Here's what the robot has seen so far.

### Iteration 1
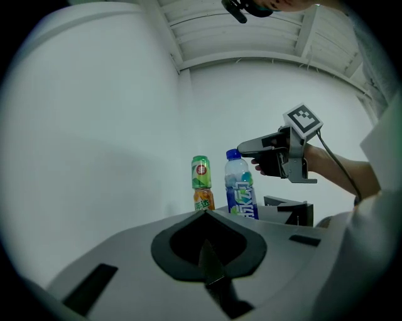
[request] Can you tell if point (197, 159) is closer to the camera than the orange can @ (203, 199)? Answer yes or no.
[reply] no
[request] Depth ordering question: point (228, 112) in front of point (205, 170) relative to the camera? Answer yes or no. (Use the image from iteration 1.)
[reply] no

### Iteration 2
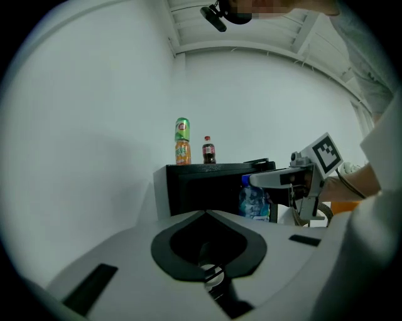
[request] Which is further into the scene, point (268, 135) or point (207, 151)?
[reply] point (268, 135)
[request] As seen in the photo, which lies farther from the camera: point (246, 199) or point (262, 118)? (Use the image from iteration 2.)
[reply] point (262, 118)
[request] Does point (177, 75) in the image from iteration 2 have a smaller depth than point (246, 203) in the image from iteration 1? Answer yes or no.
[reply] no

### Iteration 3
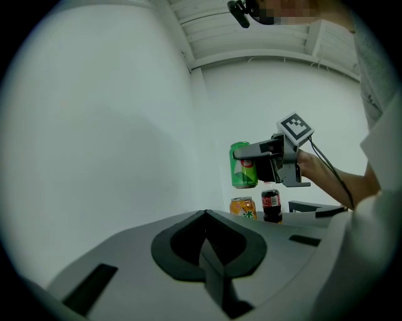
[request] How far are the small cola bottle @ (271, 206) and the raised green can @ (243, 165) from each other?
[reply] 17.2 cm
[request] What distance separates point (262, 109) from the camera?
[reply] 68.5 cm
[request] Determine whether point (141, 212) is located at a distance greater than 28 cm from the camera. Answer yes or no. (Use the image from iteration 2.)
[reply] yes
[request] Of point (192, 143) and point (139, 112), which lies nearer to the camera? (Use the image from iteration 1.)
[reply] point (139, 112)
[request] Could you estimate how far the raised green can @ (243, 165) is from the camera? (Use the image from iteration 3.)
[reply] 21.5 cm
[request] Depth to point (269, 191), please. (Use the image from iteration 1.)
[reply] 60.9 cm
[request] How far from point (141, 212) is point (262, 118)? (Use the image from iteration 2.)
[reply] 116.5 cm
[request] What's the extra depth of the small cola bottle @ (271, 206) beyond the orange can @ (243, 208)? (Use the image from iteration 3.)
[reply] 4.4 cm
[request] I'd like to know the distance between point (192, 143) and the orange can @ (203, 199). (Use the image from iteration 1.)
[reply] 55.1 cm
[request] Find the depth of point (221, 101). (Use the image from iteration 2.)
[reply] 83.6 cm
